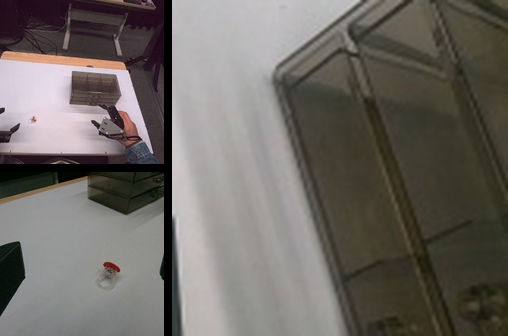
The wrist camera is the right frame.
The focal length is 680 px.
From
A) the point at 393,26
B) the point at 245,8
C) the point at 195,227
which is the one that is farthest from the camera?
the point at 245,8

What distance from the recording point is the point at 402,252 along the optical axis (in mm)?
210

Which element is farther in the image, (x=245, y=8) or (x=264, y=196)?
(x=245, y=8)

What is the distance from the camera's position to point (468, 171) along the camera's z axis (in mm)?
198

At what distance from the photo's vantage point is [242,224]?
8.23 inches

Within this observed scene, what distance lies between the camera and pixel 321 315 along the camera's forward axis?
0.216 metres

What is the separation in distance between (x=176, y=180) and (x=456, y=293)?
0.088 meters

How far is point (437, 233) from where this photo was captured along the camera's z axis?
0.203 meters

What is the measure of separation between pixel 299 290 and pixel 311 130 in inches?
2.25

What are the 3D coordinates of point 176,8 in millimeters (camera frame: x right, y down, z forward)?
(-55, -53, 231)

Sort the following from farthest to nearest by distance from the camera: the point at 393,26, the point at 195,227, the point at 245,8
the point at 245,8 > the point at 393,26 > the point at 195,227

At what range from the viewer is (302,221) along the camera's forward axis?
22.9 cm

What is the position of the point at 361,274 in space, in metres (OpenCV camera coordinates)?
(0.007, 0.035, 0.220)

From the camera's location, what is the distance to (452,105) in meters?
0.203

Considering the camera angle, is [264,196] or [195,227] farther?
[264,196]

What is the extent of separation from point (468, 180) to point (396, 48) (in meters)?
0.050

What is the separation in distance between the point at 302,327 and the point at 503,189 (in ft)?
0.241

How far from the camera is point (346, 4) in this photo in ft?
1.037

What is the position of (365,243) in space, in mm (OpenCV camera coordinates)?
(8, 25, 220)

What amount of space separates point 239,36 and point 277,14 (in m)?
0.029

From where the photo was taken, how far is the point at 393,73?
0.218m

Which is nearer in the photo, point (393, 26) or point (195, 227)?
point (195, 227)

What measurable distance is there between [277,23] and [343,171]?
2.95 inches
